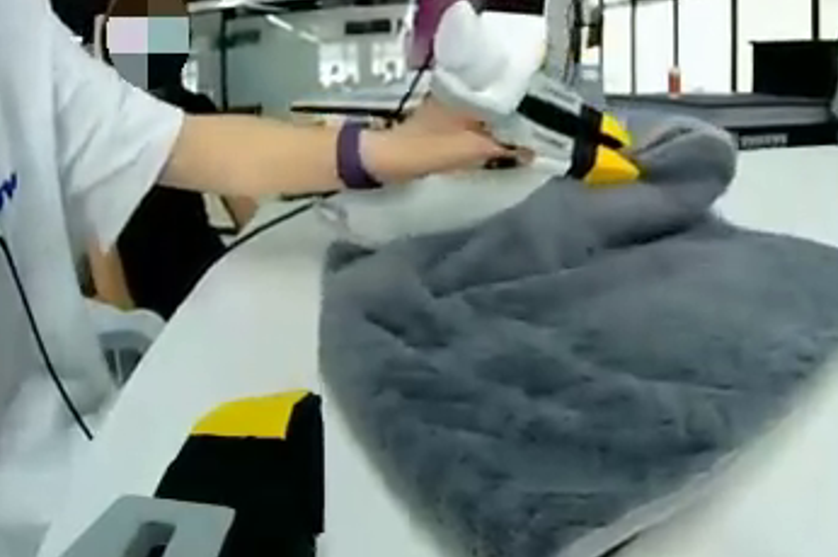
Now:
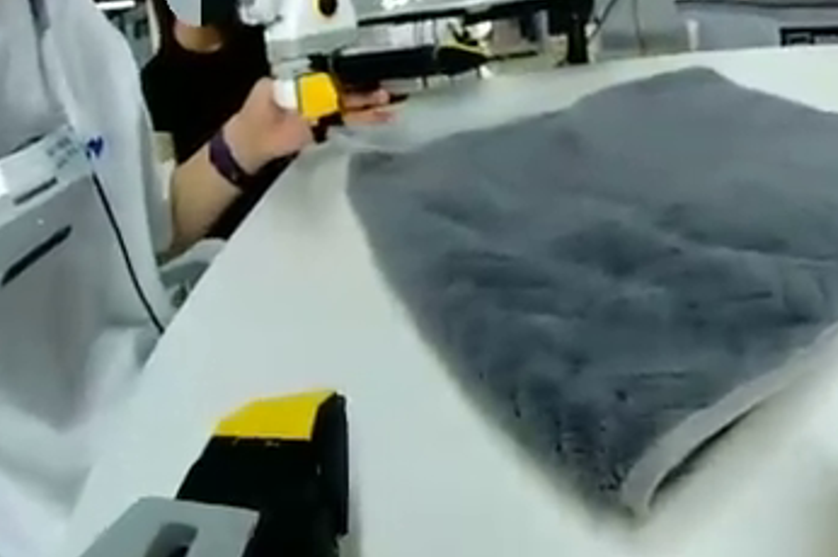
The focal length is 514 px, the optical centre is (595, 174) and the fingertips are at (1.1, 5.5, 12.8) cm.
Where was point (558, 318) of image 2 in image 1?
[477, 435]
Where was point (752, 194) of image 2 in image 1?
[667, 320]
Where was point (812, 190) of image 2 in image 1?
[726, 315]
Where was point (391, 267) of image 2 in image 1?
[329, 370]
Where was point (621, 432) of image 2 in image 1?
[529, 544]
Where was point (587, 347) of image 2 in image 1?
[503, 464]
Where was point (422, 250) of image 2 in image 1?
[360, 357]
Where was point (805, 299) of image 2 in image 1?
[707, 427]
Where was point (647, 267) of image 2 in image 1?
[563, 392]
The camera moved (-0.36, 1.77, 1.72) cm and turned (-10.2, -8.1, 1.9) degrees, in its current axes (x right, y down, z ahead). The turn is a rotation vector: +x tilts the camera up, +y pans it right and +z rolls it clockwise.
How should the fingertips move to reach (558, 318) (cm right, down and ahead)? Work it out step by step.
Same point in image 1: (477, 435)
Lens distortion: too large to triangulate
Estimated depth ≈ 17.4 cm
Right of the camera = (x − centre x) × depth ÷ focal length = (558 − 595) × 17.4 ÷ 514 = -1.3 cm
Down from the camera = (y − centre y) × depth ÷ focal length = (318 − 174) × 17.4 ÷ 514 = 4.9 cm
From the fingertips = (right, down, depth) − fingertips = (-1.3, 4.9, 17.4) − (1.1, 5.5, 12.8) = (-2.4, -0.6, 4.6) cm
Would the fingertips close on that exact spot? no
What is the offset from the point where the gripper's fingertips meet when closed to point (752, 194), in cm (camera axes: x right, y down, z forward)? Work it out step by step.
Same point in image 1: (667, 320)
Lens distortion: too large to triangulate
Estimated depth ≈ 26.1 cm
Right of the camera ≈ 8.2 cm
Down from the camera ≈ 1.1 cm
From the fingertips = (right, down, depth) − fingertips = (8.2, 1.1, 26.1) − (1.1, 5.5, 12.8) = (7.1, -4.4, 13.3) cm
Would the fingertips close on that exact spot? no
